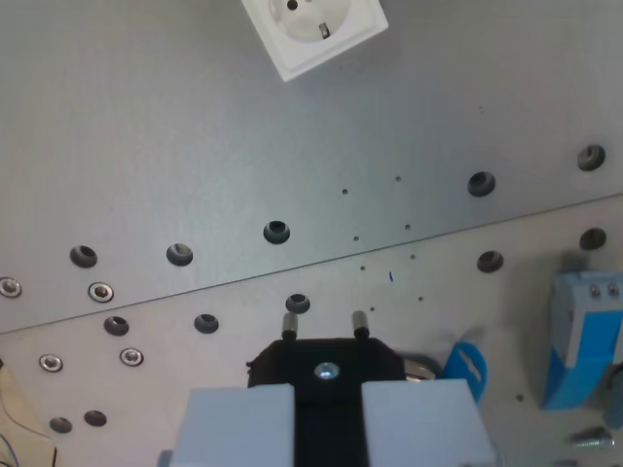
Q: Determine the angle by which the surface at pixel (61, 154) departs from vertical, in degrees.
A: 90
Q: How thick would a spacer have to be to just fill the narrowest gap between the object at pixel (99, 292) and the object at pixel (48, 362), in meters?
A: 0.064
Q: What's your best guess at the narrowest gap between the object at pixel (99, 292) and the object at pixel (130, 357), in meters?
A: 0.045
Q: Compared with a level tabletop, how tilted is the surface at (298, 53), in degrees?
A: 2
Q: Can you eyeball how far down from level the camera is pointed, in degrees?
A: 63
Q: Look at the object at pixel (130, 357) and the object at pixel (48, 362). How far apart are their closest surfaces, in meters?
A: 0.044
